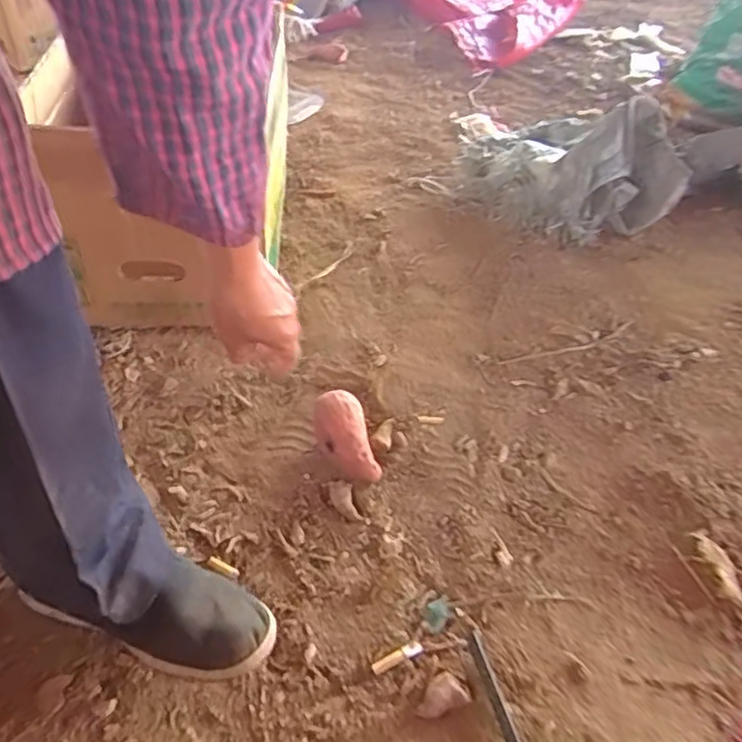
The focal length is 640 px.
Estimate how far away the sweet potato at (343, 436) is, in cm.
75.0
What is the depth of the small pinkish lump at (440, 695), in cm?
58.1
